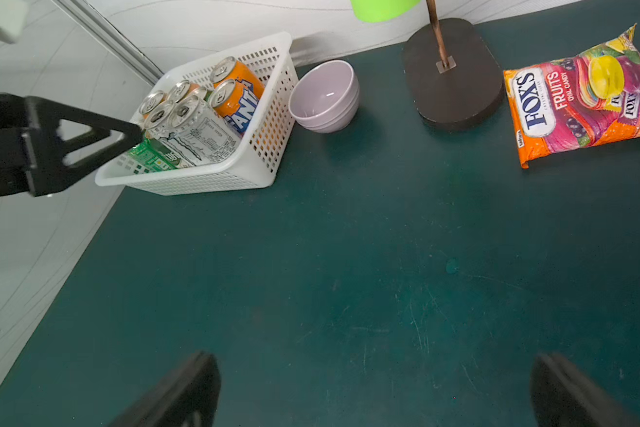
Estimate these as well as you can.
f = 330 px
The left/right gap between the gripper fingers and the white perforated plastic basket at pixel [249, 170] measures 18.1 cm left.
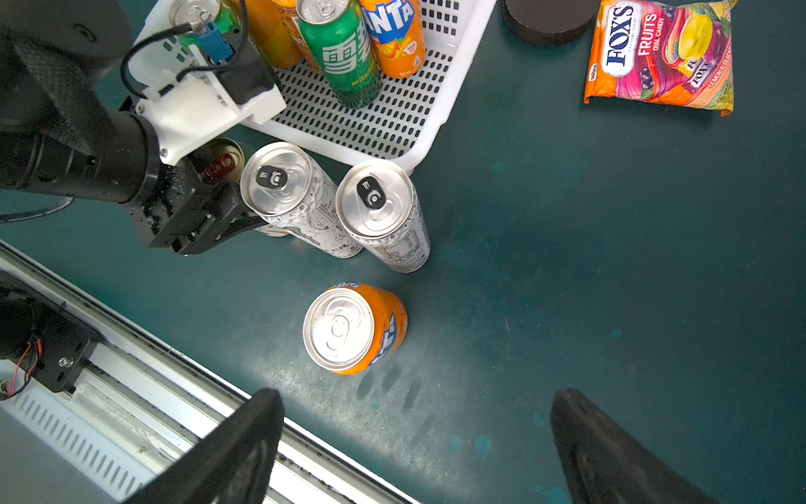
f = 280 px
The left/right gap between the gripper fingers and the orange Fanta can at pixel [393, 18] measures 2.2 cm left.
